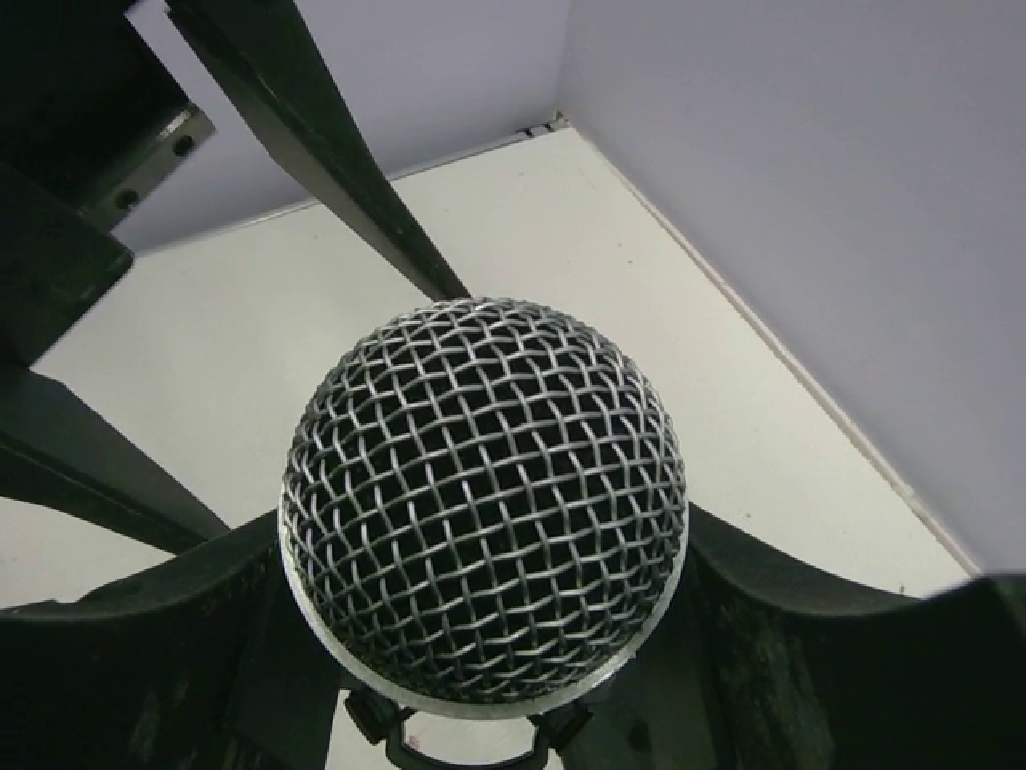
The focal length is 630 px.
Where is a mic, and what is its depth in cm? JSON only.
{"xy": [483, 512], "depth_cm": 8.3}
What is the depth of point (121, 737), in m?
0.06
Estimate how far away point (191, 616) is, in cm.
6.6
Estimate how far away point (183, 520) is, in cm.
13.7
